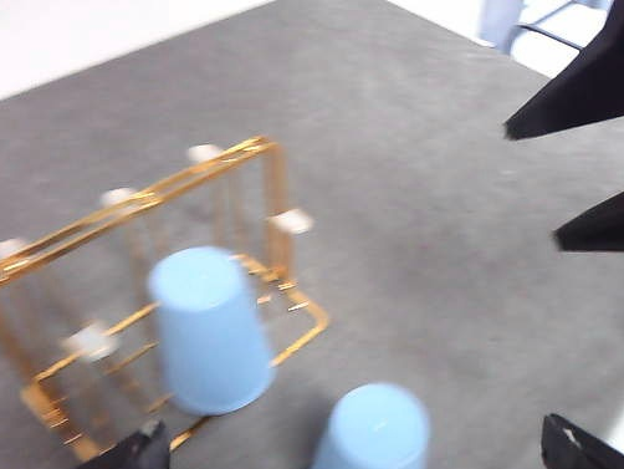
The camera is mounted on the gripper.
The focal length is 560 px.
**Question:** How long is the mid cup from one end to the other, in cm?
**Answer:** 12.6 centimeters

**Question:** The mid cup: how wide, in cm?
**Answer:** 6.9 centimeters

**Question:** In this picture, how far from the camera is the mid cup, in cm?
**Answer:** 36.3 centimeters

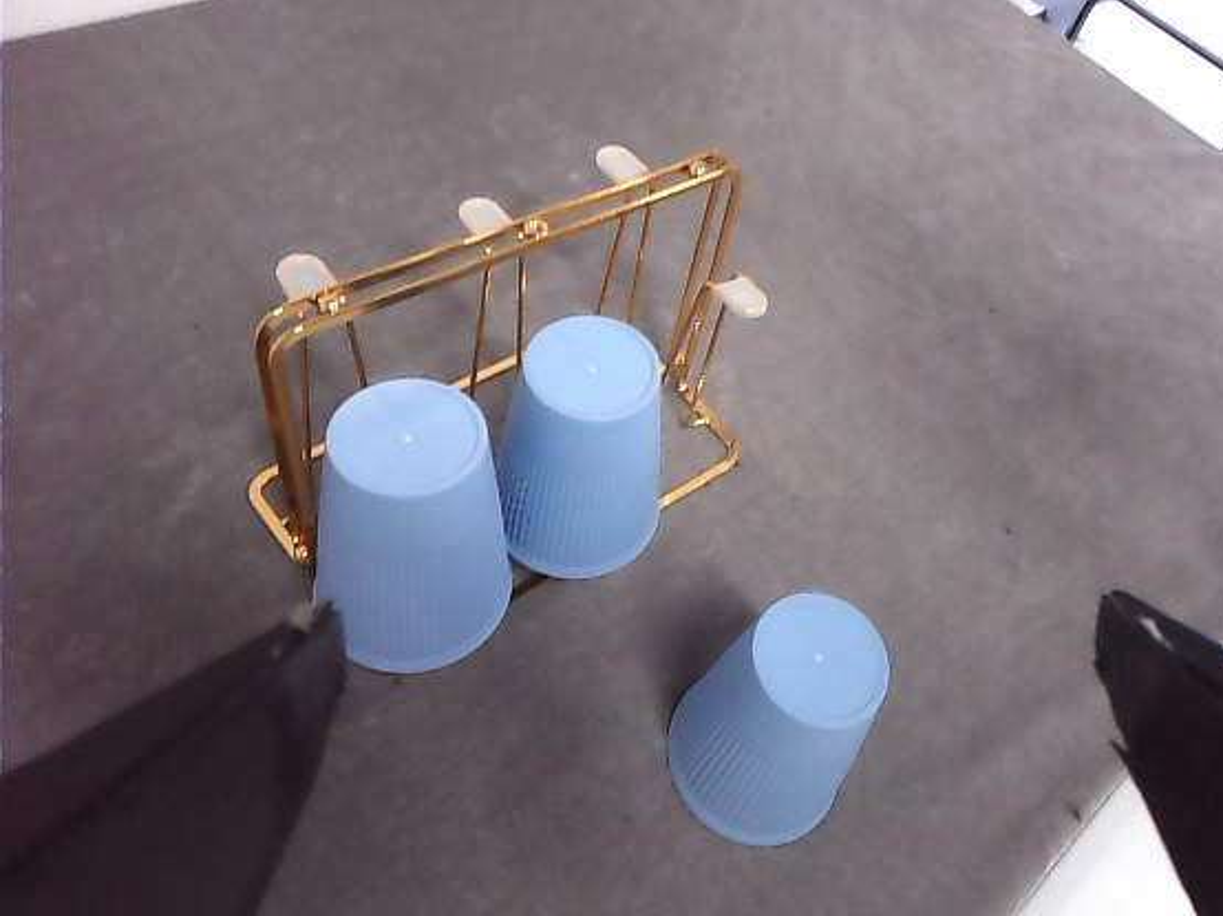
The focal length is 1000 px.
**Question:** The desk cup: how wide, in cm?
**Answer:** 7.5 centimeters

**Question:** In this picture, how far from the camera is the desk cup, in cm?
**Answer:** 37.6 centimeters

